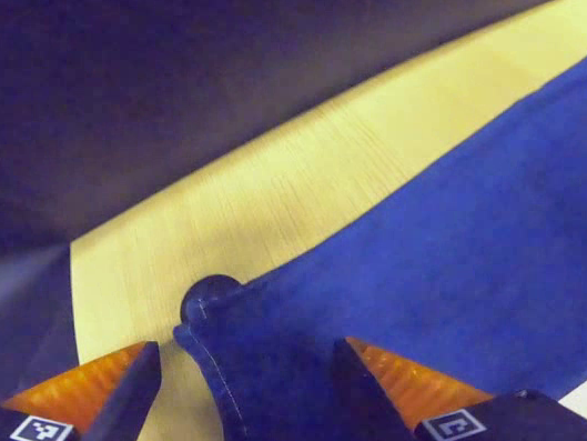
Of the point at (385, 378) and the point at (346, 424), which one is farther from the camera?
1: the point at (385, 378)
2: the point at (346, 424)
Answer:
2
Please identify which of the point at (477, 40) and the point at (91, 392) is nearest the camera.
1: the point at (91, 392)
2: the point at (477, 40)
Answer:
1
What depth would a depth sensor at the camera report for the point at (410, 399)?
1: 10.1cm
2: 19.4cm
3: 37.3cm
Answer:
1
From where this photo was taken, how far away is the point at (266, 253)?
1: 24.4cm
2: 49.2cm
Answer:
1
Find the distance between the point at (424, 336) and the camera.
1: 19.1cm
2: 67.3cm
3: 10.2cm
4: 35.9cm
Answer:
1
